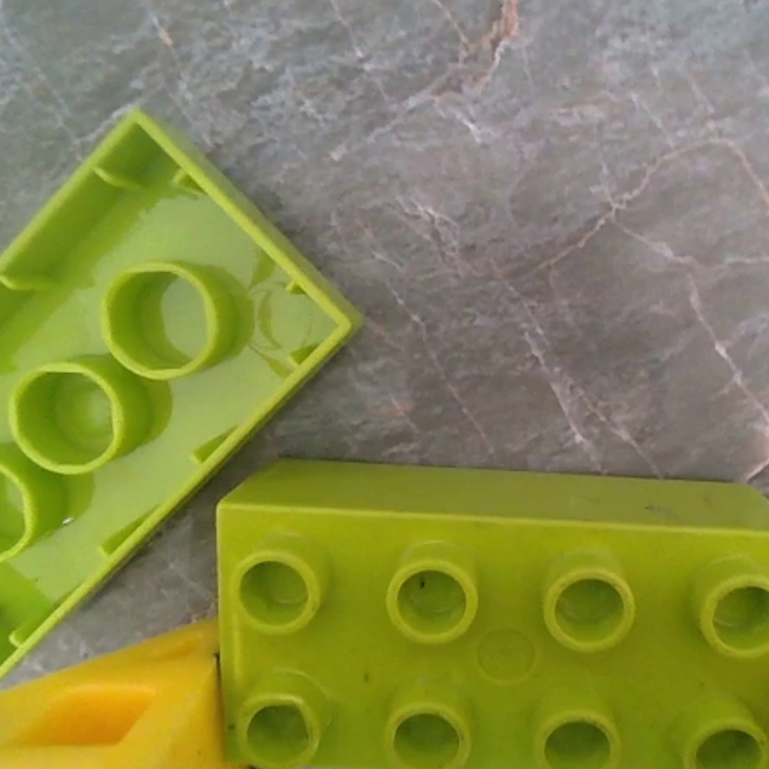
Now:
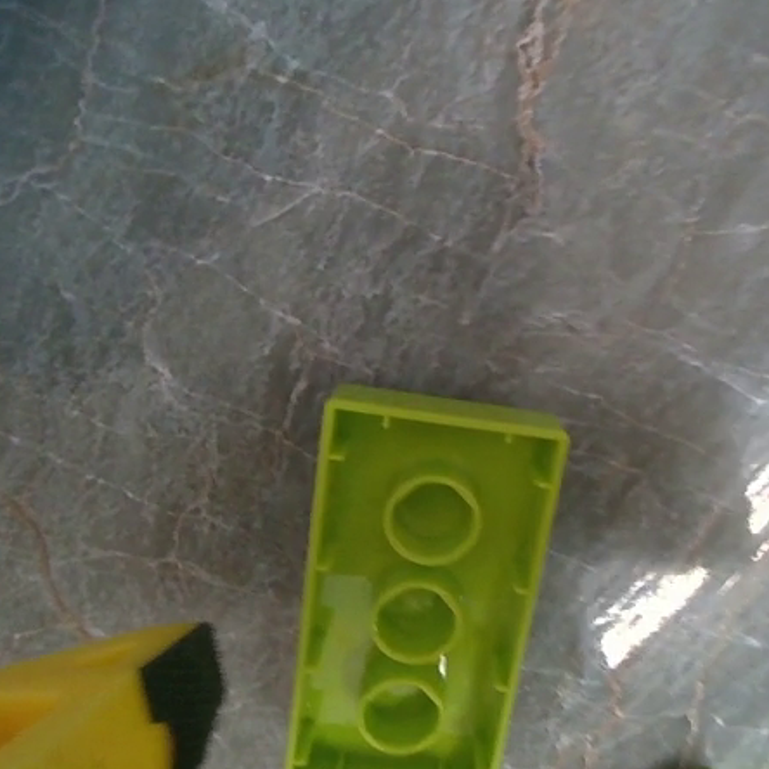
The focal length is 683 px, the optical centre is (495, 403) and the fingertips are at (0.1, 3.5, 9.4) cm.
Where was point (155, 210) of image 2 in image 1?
out of view
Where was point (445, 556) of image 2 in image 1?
[146, 370]
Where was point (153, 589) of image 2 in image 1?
out of view
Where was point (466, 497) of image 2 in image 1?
[210, 324]
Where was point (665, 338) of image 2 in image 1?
[522, 307]
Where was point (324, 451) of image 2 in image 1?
[92, 161]
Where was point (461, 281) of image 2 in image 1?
[356, 113]
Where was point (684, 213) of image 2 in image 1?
[613, 194]
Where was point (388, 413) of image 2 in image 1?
[186, 167]
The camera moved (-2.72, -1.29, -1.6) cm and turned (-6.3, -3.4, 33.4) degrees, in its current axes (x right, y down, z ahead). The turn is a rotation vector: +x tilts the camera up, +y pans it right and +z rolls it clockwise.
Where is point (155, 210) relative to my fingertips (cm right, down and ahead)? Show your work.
Match in image 1: out of view, so can't triangulate
Depth ≈ 9.2 cm
Right of the camera = (x - centre x) · depth / focal length = (155 - 495) · 9.2 / 683 = -4.6 cm
Down from the camera = (y - centre y) · depth / focal length = (210 - 403) · 9.2 / 683 = -2.6 cm
From the fingertips = (right, down, depth) - fingertips = (-4.6, -2.6, 9.2) - (0.1, 3.5, 9.4) = (-4.7, -6.1, -0.2) cm
Would closing now pinch that exact spot? no
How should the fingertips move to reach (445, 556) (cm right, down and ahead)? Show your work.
Match in image 1: (146, 370)
Lens distortion: small
With the camera's turn undone = (146, 370) rotated by (6.3, 3.4, -33.4) degrees = (212, 481)
Disparity in x = 212 - 445 = -233 px
Pixels from centre = 212 - 495 = -283 px
Depth = (focal length · move right - pixels from centre · move ahead) / disparity = (683 · (-2.72) - (-283) · (-1.6)) / (-233) = (-1857.76 - 452.8) / (-233) = -2310.56 / (-233) = 9.9 cm
Right of the camera = (x - centre x) · depth / focal length = (445 - 495) · 9.9 / 683 = -0.7 cm
Down from the camera = (y - centre y) · depth / focal length = (556 - 403) · 9.9 / 683 = 2.2 cm
From the fingertips = (right, down, depth) - fingertips = (-0.7, 2.2, 9.9) - (0.1, 3.5, 9.4) = (-0.8, -1.3, 0.5) cm
Would closing now pinch that exact spot? maybe
